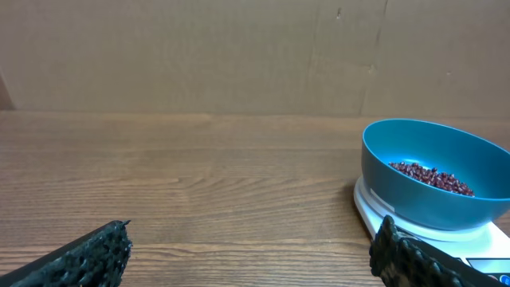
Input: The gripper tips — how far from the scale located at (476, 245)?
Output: Estimated at 0.313 m.
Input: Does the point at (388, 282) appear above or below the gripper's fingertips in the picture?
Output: The point at (388, 282) appears below the gripper's fingertips in the picture.
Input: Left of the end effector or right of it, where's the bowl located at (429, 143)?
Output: Should be right.
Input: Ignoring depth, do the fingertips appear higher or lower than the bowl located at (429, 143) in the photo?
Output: In the photo, the fingertips appear lower than the bowl located at (429, 143).
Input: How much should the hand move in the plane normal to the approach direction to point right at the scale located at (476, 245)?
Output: It's 0.241 m to the right and 0.150 m down in the gripper's frame.
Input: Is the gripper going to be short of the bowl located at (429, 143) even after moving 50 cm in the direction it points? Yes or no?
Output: no
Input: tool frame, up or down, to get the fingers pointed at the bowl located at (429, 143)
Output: To aim directly at the bowl located at (429, 143), the end effector must shift, in its own frame, down.
